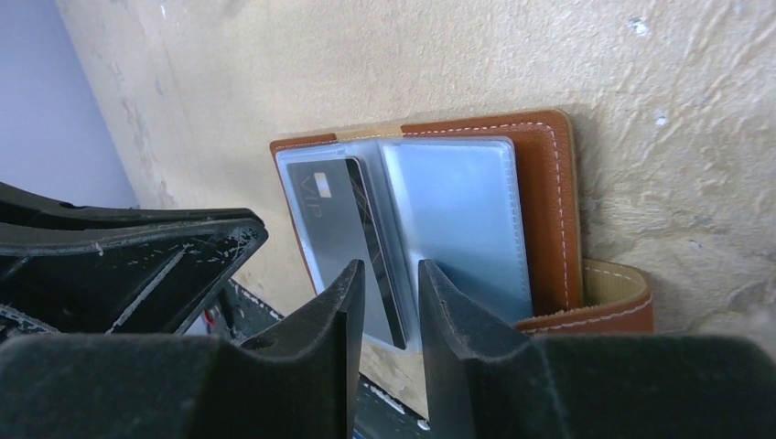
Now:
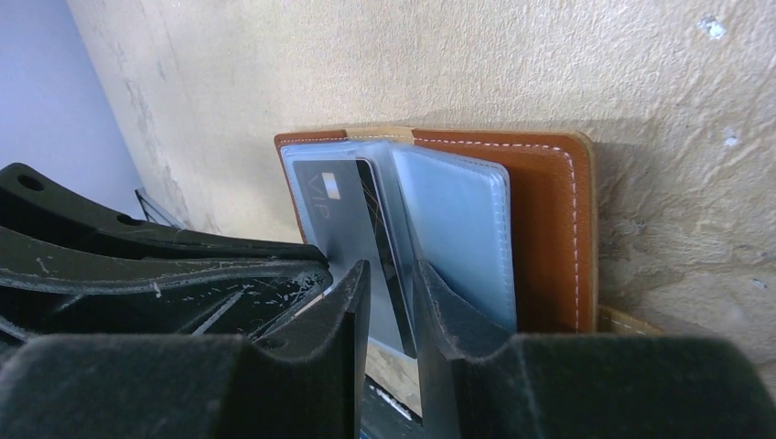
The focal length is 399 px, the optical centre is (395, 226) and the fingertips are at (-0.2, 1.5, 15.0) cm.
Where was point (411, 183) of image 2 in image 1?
[402, 174]
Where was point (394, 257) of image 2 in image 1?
[383, 248]
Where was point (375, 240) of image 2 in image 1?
[364, 235]
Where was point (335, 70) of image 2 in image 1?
[325, 79]
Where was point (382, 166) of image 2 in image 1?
[370, 163]
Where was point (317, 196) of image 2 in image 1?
[309, 196]
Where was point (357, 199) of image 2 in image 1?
[346, 197]
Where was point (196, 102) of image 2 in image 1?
[193, 116]
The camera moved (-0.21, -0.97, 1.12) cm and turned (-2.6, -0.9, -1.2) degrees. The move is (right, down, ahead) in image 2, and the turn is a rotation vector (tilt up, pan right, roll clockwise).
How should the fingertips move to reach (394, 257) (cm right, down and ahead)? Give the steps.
In image 1: (383, 248)
Lens distortion: small
With the camera's turn undone = (383, 248) rotated by (2.6, 0.9, 1.2) degrees = (389, 230)
Shift in y = 230 - 257 = -27 px
Pixels from centre = 230 - 226 = 4 px
Depth = (focal length * move down - pixels from centre * move ahead) / shift = (399 * (-0.97) - 4 * 1.12) / (-27) = (-387.03 - 4.48) / (-27) = -391.51 / (-27) = 14.5 cm
Right of the camera = (x - centre x) * depth / focal length = (394 - 395) * 14.5 / 399 = 0.0 cm
Down from the camera = (y - centre y) * depth / focal length = (257 - 226) * 14.5 / 399 = 1.1 cm
From the fingertips = (right, down, depth) - fingertips = (0.0, 1.1, 14.5) - (-0.2, 1.5, 15.0) = (0.2, -0.4, -0.5) cm
Is that point where the fingertips would close? yes
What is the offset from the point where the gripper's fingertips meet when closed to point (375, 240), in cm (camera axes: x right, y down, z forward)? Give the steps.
In image 1: (364, 235)
Lens distortion: small
With the camera's turn undone = (364, 235) rotated by (2.6, 0.9, 1.2) degrees = (370, 216)
Shift in y = 216 - 240 = -24 px
Pixels from centre = 216 - 226 = -10 px
Depth = (focal length * move down - pixels from centre * move ahead) / shift = (399 * (-0.97) - (-10) * 1.12) / (-24) = (-387.03 - (-11.2)) / (-24) = -375.83 / (-24) = 15.7 cm
Right of the camera = (x - centre x) * depth / focal length = (375 - 395) * 15.7 / 399 = -0.8 cm
Down from the camera = (y - centre y) * depth / focal length = (240 - 226) * 15.7 / 399 = 0.6 cm
From the fingertips = (right, down, depth) - fingertips = (-0.8, 0.6, 15.7) - (-0.2, 1.5, 15.0) = (-0.6, -0.9, 0.7) cm
Is that point where the fingertips would close? maybe
